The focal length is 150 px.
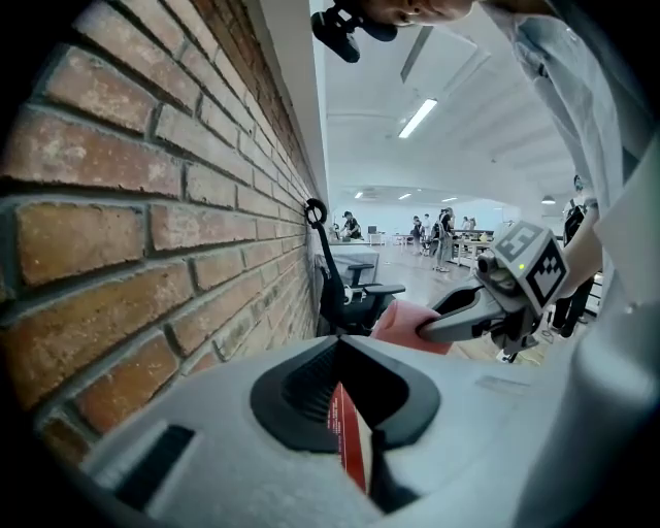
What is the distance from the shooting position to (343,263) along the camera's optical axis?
56.76 inches

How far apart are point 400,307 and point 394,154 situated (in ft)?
13.194

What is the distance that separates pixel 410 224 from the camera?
459.2 cm

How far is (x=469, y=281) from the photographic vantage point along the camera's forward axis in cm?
18.9

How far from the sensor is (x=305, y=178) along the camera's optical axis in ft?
3.355

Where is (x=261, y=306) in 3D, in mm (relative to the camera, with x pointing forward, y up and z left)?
(345, -99, 175)

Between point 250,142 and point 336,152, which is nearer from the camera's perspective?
point 250,142

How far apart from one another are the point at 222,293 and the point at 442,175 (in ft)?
15.432

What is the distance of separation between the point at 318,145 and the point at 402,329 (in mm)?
947

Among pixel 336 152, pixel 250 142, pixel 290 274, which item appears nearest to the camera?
pixel 250 142

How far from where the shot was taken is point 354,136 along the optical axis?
9.202 feet

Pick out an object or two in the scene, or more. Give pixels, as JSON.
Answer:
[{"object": "box", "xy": [351, 438]}]

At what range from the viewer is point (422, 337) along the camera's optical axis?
17.7 centimetres

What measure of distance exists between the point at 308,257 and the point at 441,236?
3353mm

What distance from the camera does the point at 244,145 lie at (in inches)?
9.75

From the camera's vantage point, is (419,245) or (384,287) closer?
(384,287)

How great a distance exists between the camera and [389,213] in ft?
15.043

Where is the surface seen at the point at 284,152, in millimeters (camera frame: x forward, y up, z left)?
(513, 445, 197)
